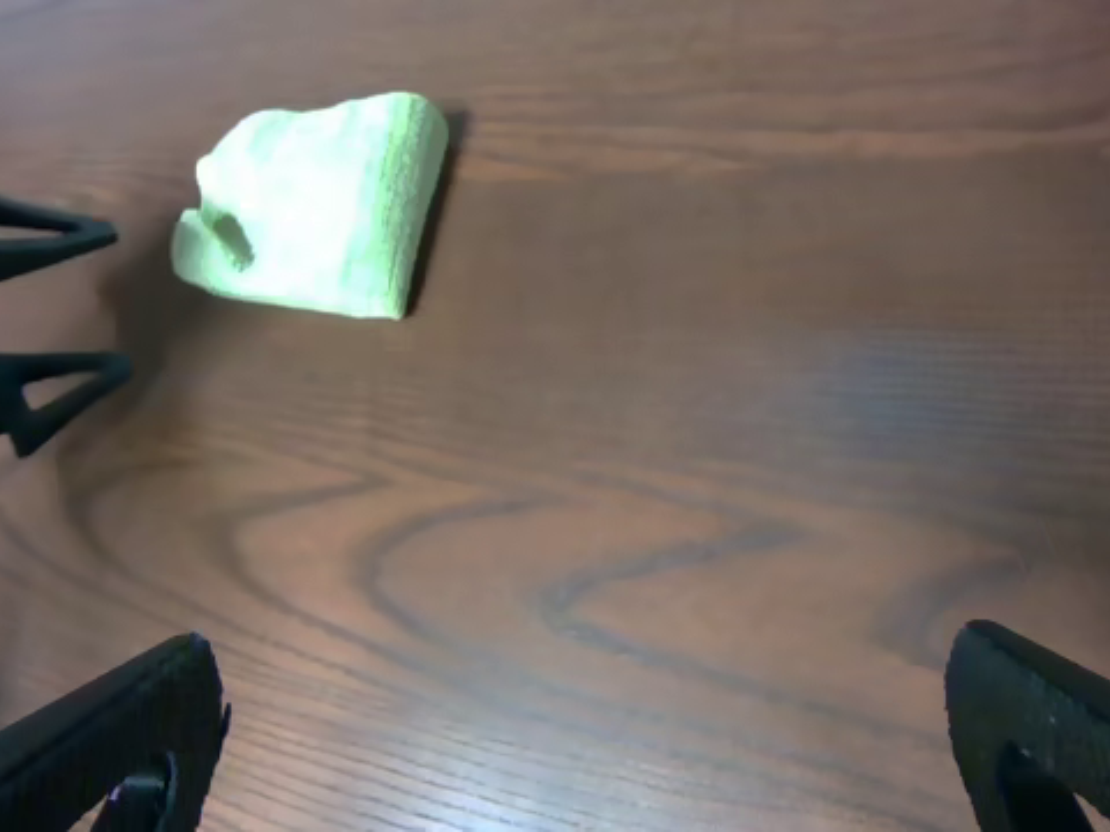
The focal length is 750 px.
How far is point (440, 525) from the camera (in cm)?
35.2
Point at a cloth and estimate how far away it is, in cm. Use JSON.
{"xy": [315, 206], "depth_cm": 40.9}
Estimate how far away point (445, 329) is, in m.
0.395
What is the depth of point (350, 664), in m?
0.341
